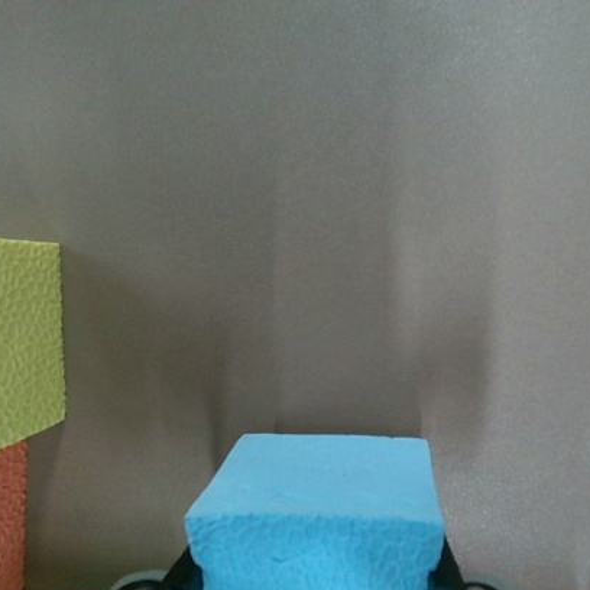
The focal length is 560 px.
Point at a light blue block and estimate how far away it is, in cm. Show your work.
Pixel: (317, 531)
Edges: (198, 563), (435, 563)
Apparent size = 435 - 198 = 237 px
Actual size ~ 5.4 cm
Depth = focal length * actual size / apparent size = 560 * 5.4 / 237 = 12.8 cm
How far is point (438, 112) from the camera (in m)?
0.172
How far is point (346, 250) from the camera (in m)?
0.179
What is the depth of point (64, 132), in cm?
17.8
